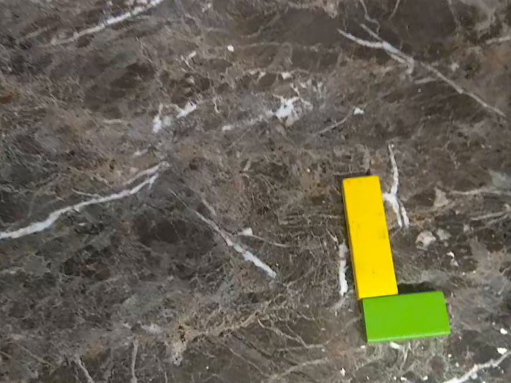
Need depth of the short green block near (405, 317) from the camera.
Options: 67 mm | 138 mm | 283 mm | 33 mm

283 mm

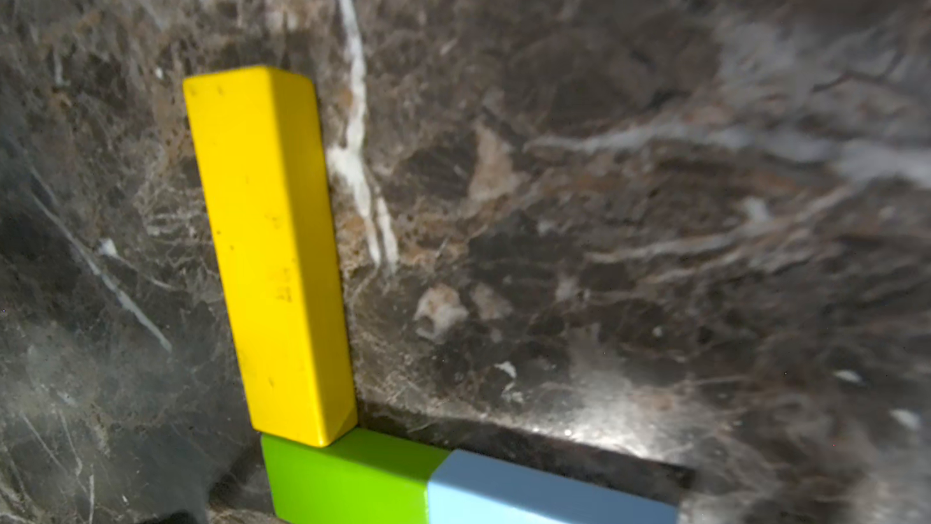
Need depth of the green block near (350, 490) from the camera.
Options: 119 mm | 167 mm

119 mm

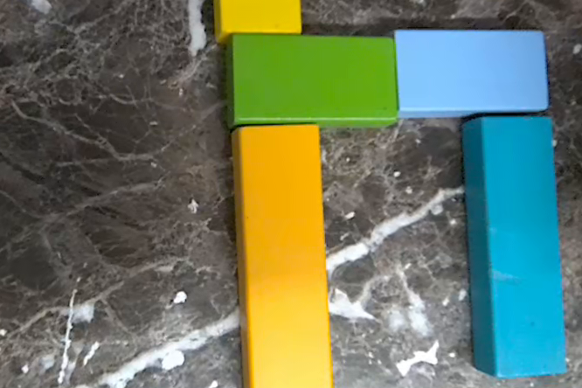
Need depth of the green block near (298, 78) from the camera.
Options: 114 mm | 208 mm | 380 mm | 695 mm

208 mm

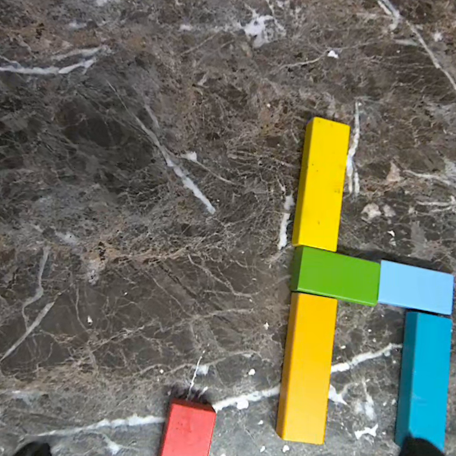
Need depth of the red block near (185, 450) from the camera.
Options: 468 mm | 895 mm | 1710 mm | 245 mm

245 mm

